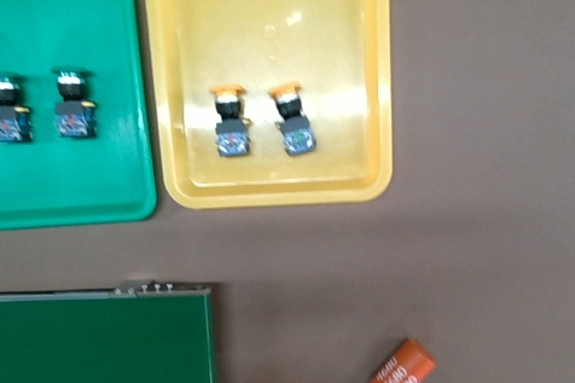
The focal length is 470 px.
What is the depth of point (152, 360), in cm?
54.1
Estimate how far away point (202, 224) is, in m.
0.579
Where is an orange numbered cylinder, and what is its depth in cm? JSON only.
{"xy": [410, 365], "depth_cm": 57.2}
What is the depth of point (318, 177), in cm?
56.7
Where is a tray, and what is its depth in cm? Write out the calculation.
Location: (254, 18)
Edges: (153, 79), (389, 74)
Size in pixels = √((389 - 153)² + (79 - 74)²) = 236 px
Actual size ≈ 26.6 cm
Depth = focal length · actual size / size in pixels = 470 · 26.6 / 236 = 53.0 cm
